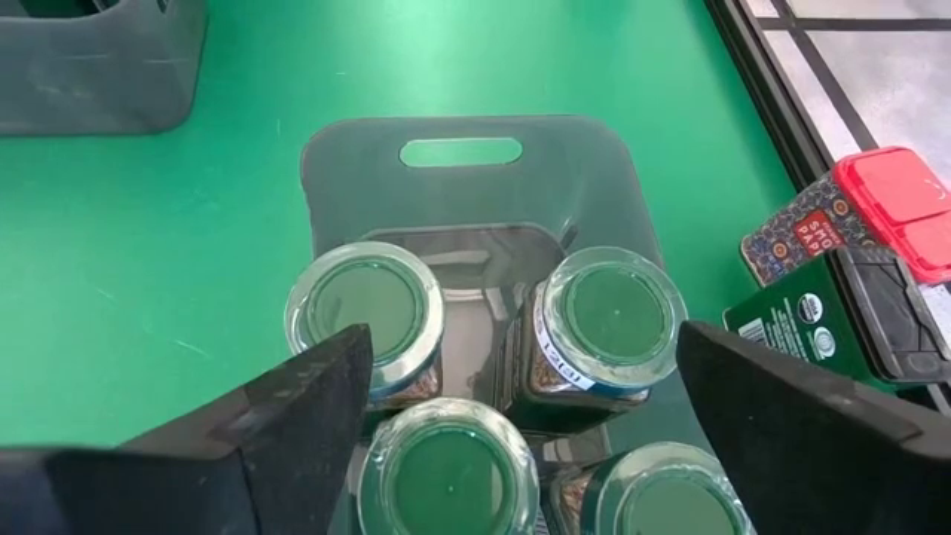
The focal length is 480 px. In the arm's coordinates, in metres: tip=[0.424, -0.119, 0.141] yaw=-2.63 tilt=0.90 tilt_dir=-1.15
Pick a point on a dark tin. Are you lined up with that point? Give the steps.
Dark tin: pixel (832, 318)
Where the gripper would land if it went straight down: (462, 454)
Offset right in the image ≈ 0.148 m
Offset up in the image ≈ 0.043 m
Image right, in the arm's axes = (cos(yaw), sin(yaw)) = (cos(-2.63), sin(-2.63)) = (-0.872, -0.490)
Image up, in the arm's axes = (-sin(yaw), cos(yaw)) = (0.490, -0.872)
Move = offset right × image right + offset up × image up = 0.148 × (-0.872, -0.490) + 0.043 × (0.490, -0.872) = (-0.108, -0.110) m
Goal = tip + move = (0.424, -0.119) + (-0.108, -0.110) = (0.316, -0.229) m
Length of the move = √((-0.108)² + (-0.110)²) = 0.154 m
Lined up (within 0.02 m)? 0.154 ≥ 0.02, so no
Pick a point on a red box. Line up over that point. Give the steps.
Red box: pixel (892, 195)
Where the gripper would land if it went straight down: (462, 454)
Offset right in the image ≈ 0.187 m
Offset up in the image ≈ 0.099 m
Image right, in the arm's axes = (cos(yaw), sin(yaw)) = (cos(-2.63), sin(-2.63)) = (-0.872, -0.490)
Image up, in the arm's axes = (-sin(yaw), cos(yaw)) = (0.490, -0.872)
Move = offset right × image right + offset up × image up = 0.187 × (-0.872, -0.490) + 0.099 × (0.490, -0.872) = (-0.115, -0.178) m
Goal = tip + move = (0.424, -0.119) + (-0.115, -0.178) = (0.309, -0.297) m
Length of the move = √((-0.115)² + (-0.178)²) = 0.212 m
Lined up already (within 0.02 m)? 0.212 ≥ 0.02, so no
